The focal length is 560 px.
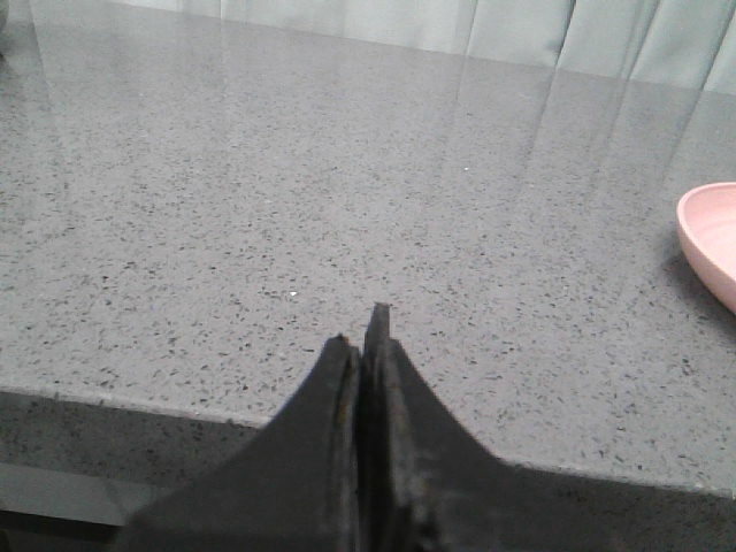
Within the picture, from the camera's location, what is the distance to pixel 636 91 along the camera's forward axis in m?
0.667

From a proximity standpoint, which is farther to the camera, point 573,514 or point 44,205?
point 44,205

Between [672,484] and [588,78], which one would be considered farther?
[588,78]

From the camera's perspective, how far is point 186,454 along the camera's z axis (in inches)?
7.30

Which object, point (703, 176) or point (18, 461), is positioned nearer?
point (18, 461)

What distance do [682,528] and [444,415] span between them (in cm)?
15.0

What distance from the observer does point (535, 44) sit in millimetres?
724

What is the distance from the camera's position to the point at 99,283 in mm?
231

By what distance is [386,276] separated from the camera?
26.0cm

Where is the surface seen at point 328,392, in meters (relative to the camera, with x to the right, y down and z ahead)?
(-0.007, 0.023, 0.092)

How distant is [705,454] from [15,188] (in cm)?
32.6

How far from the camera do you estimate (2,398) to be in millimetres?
180

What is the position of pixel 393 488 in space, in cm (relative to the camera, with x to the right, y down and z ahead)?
(0.3, 2.9, 7.0)

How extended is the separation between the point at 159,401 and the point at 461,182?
0.245m

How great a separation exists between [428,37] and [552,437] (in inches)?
25.16

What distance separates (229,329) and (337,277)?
2.29 inches

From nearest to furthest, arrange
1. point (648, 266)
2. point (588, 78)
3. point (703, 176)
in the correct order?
point (648, 266) → point (703, 176) → point (588, 78)

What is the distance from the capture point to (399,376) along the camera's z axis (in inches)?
3.85

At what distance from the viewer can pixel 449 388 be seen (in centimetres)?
20.3

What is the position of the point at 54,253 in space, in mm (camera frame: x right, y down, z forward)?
(-136, 1, 245)

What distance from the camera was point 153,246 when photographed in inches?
10.18

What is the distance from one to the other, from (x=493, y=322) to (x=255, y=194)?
0.152 metres

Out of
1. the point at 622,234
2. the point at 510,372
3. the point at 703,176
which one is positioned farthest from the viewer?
the point at 703,176
